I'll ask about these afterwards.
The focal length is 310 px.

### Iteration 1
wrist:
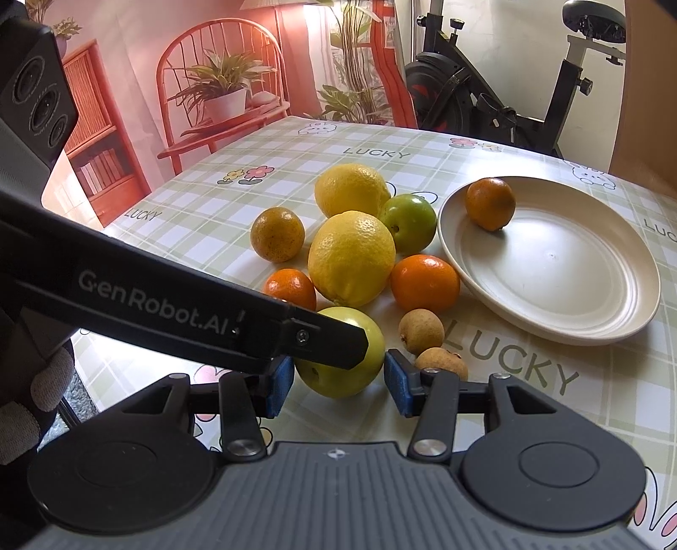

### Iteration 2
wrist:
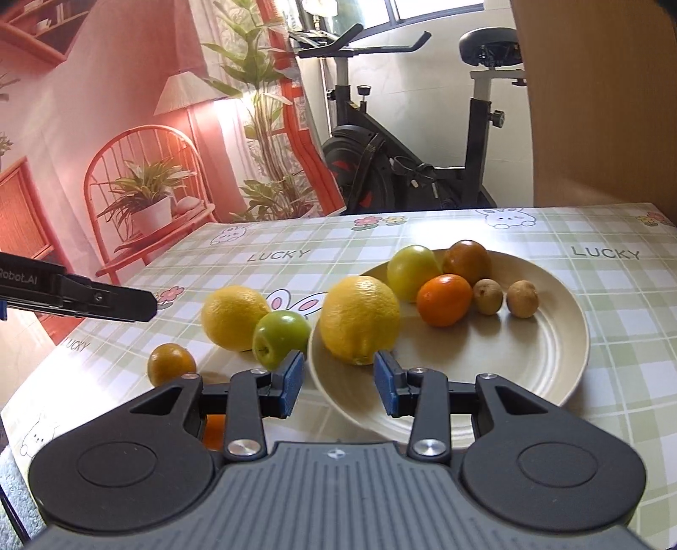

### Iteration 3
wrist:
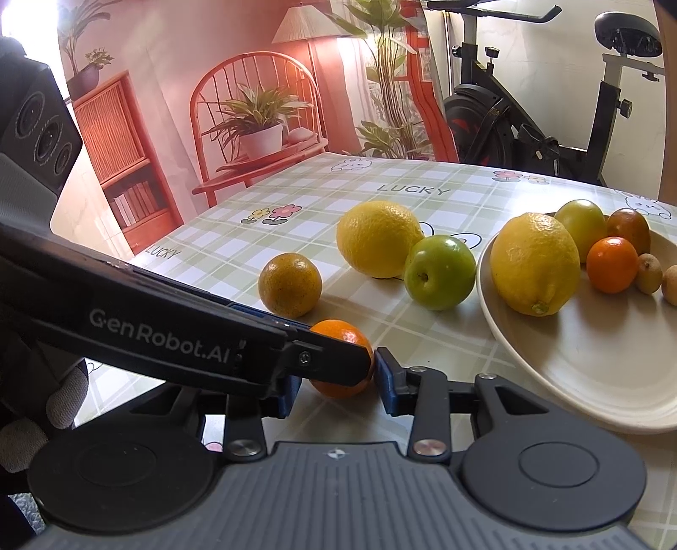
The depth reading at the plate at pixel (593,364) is 0.120 m.
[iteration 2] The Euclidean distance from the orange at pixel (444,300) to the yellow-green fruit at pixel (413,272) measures 0.039 m.
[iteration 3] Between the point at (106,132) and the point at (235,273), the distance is 0.766 m.
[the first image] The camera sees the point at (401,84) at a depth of 1.047 m.
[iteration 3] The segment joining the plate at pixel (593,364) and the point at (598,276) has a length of 0.058 m.
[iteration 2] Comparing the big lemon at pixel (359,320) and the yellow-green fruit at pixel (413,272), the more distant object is the yellow-green fruit.
